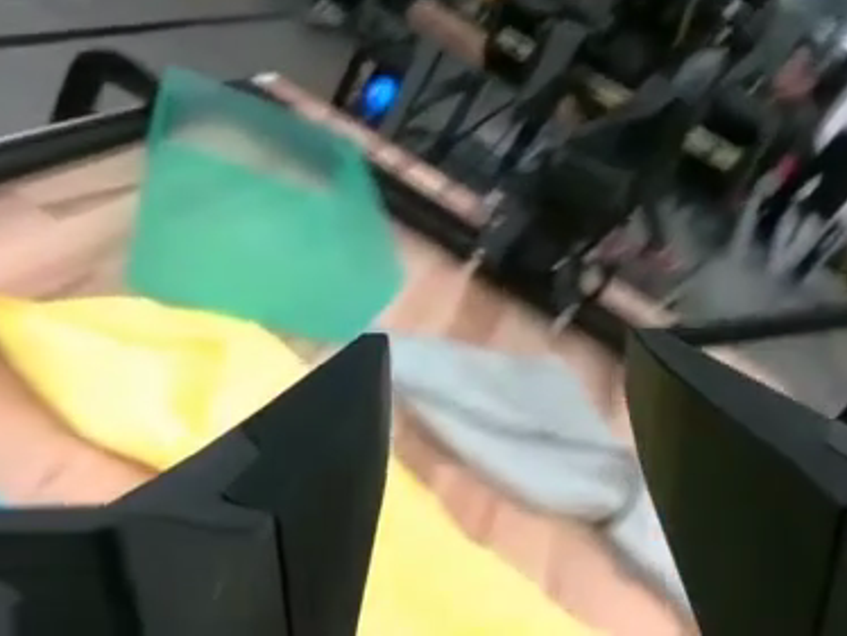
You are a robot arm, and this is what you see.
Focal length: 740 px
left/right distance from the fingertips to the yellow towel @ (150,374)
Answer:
Left: 16.9 cm.
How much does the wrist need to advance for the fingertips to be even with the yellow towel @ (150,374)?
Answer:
About 25.7 cm.
